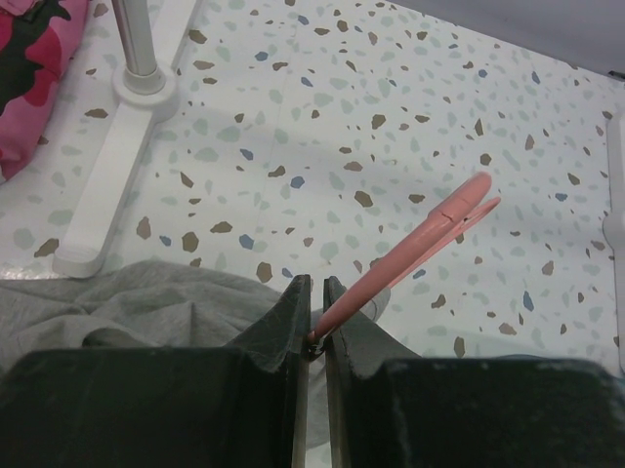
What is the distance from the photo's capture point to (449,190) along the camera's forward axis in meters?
0.434

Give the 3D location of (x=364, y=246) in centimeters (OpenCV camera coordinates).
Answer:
(4.4, 0.6, 38.5)

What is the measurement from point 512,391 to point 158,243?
0.342 meters

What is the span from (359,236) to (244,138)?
15.3 centimetres

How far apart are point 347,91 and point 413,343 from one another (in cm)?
28.7

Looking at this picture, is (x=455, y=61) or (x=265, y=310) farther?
(x=455, y=61)

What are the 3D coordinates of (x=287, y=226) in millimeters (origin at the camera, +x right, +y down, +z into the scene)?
(-31, -13, 371)

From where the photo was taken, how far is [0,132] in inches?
11.38

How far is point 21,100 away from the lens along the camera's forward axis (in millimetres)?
307

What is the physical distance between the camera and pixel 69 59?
355 millimetres

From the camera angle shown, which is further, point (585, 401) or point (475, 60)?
point (475, 60)

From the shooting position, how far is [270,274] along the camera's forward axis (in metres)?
0.352

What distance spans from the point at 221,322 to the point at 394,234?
0.643 feet

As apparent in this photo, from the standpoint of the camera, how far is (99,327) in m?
0.216

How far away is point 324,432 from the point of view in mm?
303

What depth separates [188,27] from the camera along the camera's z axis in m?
0.406

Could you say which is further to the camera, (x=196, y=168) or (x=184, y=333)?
(x=196, y=168)

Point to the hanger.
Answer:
(410, 249)
